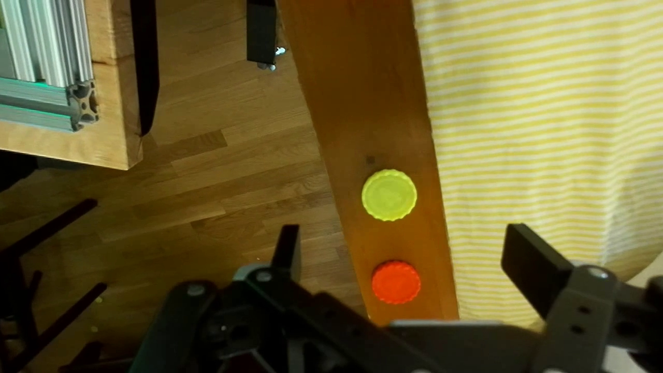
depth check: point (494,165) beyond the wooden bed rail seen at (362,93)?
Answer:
yes
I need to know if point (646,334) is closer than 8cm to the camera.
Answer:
no
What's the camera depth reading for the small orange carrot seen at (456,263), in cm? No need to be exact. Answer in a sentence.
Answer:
I can't see the small orange carrot here.
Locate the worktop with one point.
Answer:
(111,142)
